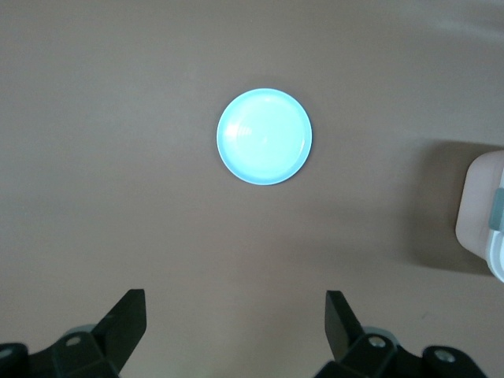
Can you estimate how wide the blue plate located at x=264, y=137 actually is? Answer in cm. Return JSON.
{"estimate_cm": 18.6}
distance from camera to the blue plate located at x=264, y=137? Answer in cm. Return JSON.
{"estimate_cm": 60.6}
